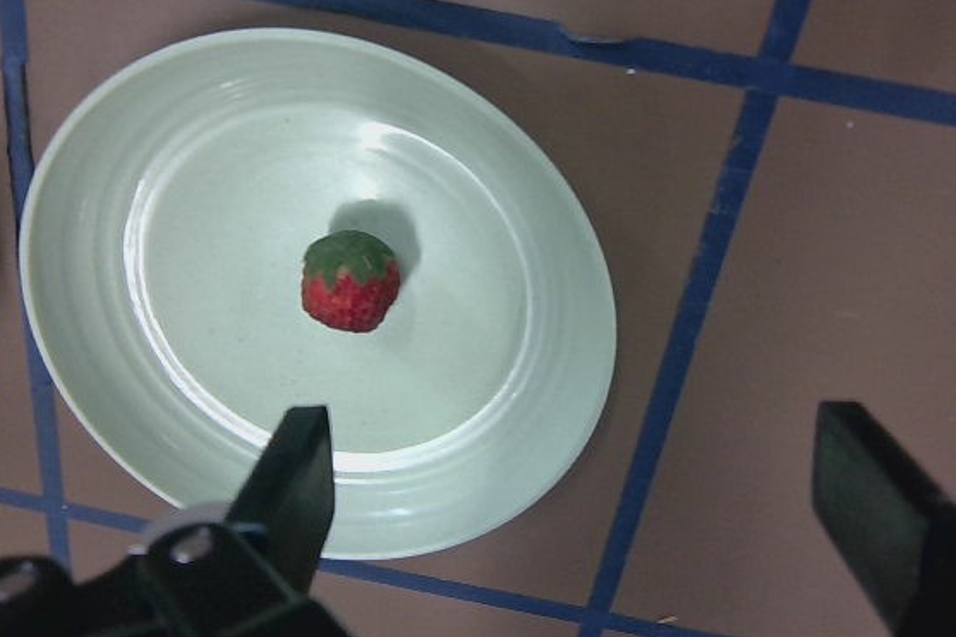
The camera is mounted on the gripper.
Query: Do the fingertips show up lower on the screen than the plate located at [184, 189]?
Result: yes
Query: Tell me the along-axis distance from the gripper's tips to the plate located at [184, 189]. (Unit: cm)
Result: 11.2
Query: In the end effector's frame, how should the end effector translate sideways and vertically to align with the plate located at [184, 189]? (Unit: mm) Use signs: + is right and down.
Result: [-123, -28]
